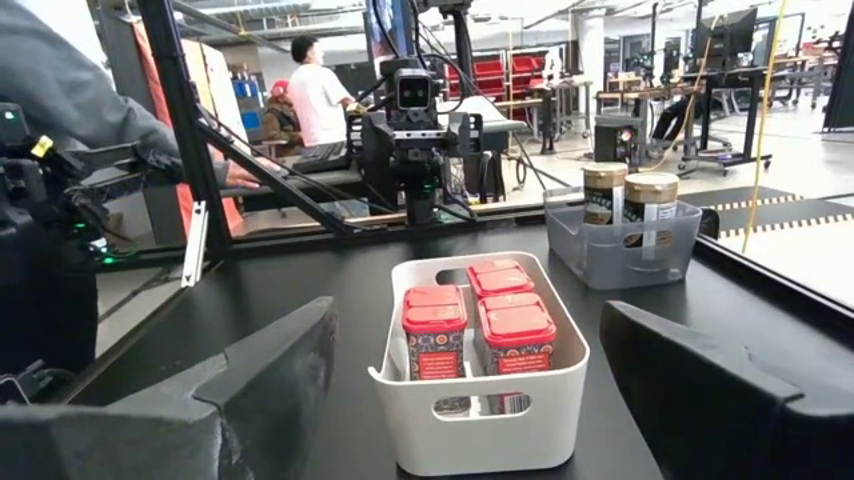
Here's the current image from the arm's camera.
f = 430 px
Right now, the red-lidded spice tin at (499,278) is 24.0cm from the gripper tips.
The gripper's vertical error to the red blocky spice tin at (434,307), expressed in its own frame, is 11.1cm down.
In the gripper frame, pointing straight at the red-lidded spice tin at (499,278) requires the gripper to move down.
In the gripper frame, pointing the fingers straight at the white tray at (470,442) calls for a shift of 1.4cm right and 15.9cm down.
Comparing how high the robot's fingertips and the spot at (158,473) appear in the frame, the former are higher.
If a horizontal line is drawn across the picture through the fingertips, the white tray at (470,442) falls below it.
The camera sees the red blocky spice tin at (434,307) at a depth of 33.9cm.
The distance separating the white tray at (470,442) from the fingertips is 19.7cm.
